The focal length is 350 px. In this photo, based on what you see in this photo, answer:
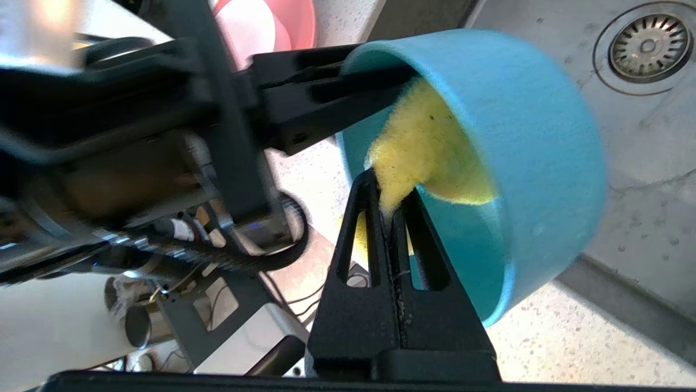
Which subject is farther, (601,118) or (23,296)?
(23,296)

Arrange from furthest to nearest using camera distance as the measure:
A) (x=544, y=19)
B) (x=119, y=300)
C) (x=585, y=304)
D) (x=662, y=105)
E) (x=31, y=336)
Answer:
(x=119, y=300), (x=31, y=336), (x=544, y=19), (x=662, y=105), (x=585, y=304)

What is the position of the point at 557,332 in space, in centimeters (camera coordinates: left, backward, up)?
(-18.1, -30.1, -11.7)

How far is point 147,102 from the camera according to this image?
0.374 ft

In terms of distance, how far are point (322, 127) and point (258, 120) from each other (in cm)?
2.6

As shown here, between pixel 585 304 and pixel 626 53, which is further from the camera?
pixel 626 53

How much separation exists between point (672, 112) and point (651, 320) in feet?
0.854

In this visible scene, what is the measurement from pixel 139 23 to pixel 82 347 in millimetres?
1597

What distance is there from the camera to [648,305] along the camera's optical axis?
430 millimetres

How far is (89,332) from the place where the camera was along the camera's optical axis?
1.616 m

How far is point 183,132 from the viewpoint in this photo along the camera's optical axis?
0.121m

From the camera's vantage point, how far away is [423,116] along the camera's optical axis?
0.381 feet

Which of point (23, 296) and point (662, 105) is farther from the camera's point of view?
point (23, 296)

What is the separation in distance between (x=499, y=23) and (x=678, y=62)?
232mm

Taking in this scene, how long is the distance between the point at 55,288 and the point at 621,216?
2141mm

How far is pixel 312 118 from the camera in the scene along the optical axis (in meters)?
0.137

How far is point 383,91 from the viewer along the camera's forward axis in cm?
14.4

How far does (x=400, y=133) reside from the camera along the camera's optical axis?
0.384ft

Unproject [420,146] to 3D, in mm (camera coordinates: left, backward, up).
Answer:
(-24, -116, 17)

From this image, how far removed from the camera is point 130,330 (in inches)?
65.12

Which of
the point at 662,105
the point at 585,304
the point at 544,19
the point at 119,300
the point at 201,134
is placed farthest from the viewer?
the point at 119,300

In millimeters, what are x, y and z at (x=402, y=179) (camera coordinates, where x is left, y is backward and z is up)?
(-18, -116, 6)

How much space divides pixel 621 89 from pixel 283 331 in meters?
0.556
